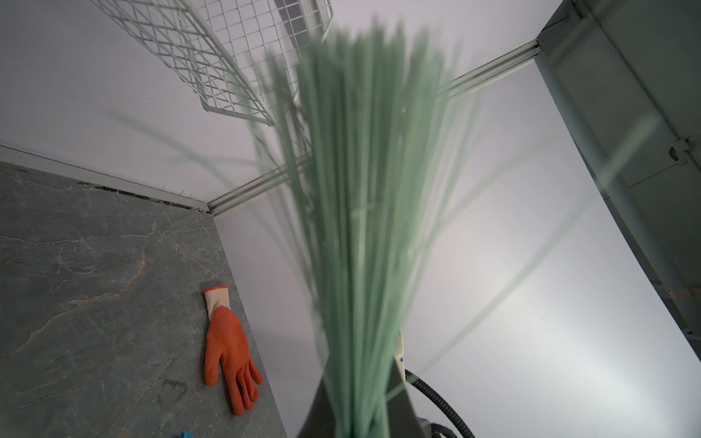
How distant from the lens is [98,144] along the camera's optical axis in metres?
0.352

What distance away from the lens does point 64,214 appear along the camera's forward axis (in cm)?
30.7

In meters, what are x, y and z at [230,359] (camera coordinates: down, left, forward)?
(0.245, 0.226, 0.447)

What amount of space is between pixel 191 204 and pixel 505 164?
762 mm

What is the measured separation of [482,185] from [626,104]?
1410 mm

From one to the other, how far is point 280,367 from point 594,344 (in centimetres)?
72.5

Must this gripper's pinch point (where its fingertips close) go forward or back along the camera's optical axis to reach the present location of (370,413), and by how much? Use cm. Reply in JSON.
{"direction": "back", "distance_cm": 3.3}

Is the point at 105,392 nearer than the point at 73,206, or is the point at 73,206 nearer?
the point at 105,392

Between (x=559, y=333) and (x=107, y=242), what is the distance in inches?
34.07

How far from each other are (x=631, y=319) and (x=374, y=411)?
79.9 cm

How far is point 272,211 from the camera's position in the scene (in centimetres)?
67.0

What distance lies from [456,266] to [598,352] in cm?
34.2

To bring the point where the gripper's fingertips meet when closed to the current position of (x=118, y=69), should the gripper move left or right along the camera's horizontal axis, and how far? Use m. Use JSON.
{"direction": "left", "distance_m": 0.271}

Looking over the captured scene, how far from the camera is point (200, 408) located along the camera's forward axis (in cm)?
37.3

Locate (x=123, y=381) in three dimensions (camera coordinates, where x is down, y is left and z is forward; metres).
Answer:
(0.185, 0.277, 0.294)

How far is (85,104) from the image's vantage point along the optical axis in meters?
0.297

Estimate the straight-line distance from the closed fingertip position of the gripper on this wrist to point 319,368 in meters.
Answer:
0.591

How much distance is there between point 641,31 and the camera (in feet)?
4.193

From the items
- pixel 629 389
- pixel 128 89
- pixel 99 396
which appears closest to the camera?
pixel 99 396

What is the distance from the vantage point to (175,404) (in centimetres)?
33.9

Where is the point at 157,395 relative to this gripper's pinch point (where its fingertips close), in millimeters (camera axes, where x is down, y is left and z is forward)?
(170, 259, 230)

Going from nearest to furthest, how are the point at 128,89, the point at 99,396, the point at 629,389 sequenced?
1. the point at 99,396
2. the point at 128,89
3. the point at 629,389

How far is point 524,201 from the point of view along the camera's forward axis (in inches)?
23.56

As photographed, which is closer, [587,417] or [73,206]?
[73,206]

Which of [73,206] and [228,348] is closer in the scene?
[73,206]

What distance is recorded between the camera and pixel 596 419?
53.0 centimetres

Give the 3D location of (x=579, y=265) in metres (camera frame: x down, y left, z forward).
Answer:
(0.107, -0.523, 0.571)
